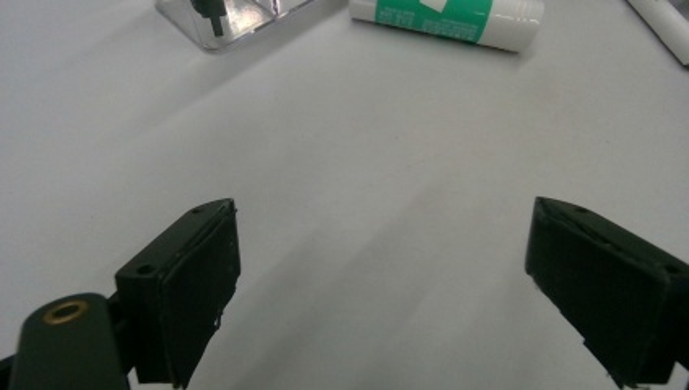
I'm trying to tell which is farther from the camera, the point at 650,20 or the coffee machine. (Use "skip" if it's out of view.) skip
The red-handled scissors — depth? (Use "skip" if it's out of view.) skip
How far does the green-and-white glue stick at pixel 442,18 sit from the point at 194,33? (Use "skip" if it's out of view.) 12.7 cm.
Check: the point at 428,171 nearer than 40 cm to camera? Yes.
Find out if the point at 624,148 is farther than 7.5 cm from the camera Yes.
